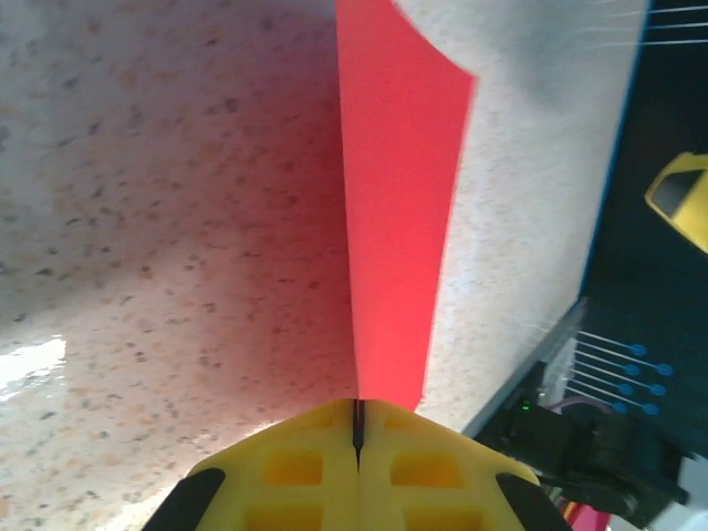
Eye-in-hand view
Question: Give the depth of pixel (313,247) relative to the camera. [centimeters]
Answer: 16.4 cm

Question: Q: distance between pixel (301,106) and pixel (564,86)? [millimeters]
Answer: 291 mm

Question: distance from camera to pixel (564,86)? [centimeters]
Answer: 34.4 cm

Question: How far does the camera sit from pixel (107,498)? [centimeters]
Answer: 12.4 cm

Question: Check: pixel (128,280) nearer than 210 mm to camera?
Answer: yes

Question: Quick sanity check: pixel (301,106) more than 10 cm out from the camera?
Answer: yes

